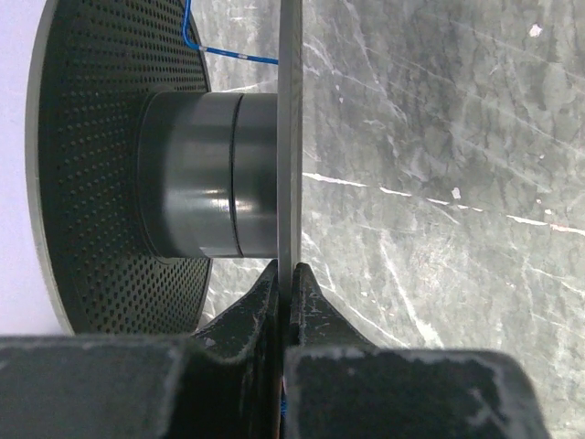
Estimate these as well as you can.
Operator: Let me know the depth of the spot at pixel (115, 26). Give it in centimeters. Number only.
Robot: 13.7
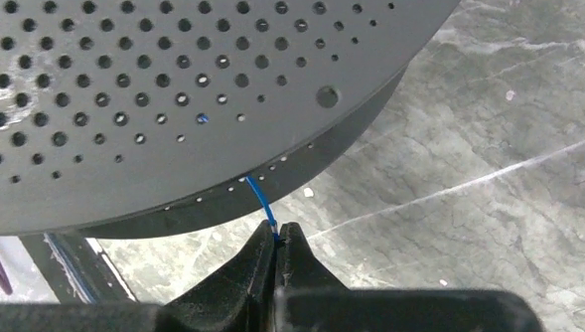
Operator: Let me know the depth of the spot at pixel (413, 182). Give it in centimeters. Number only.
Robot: 24.3
